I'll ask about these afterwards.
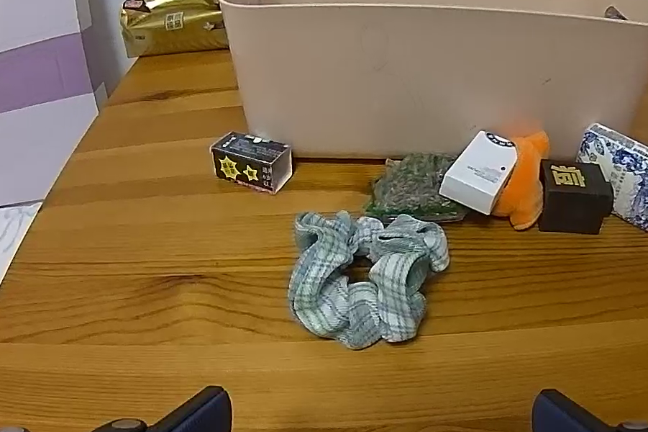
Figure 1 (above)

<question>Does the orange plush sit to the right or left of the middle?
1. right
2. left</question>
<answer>1</answer>
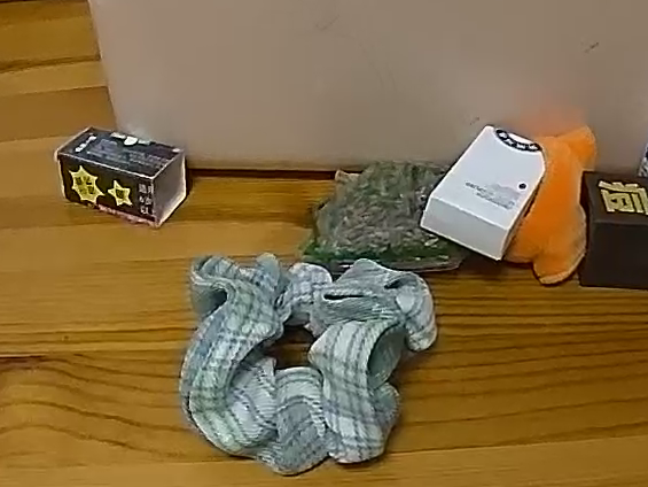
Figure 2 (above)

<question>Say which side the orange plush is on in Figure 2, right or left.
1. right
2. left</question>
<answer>1</answer>
